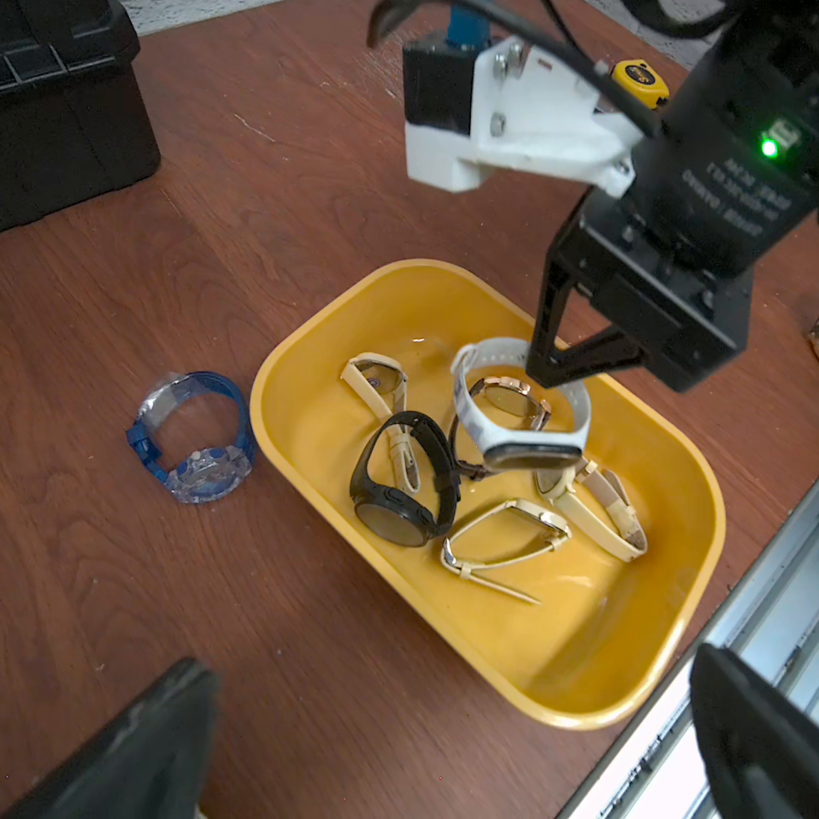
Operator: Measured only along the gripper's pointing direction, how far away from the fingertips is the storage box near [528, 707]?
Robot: 68 millimeters more.
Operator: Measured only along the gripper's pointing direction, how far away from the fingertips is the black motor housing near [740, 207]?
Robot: 108 millimeters more.
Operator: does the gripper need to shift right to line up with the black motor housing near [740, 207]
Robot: Yep.
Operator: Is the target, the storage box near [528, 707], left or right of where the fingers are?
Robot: Right for the storage box near [528, 707].
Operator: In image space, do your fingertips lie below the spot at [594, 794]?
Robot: Nope.
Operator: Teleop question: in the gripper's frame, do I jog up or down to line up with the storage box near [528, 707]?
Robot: It's down.
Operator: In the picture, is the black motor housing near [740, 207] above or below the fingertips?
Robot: In the picture, the black motor housing near [740, 207] is above the fingertips.
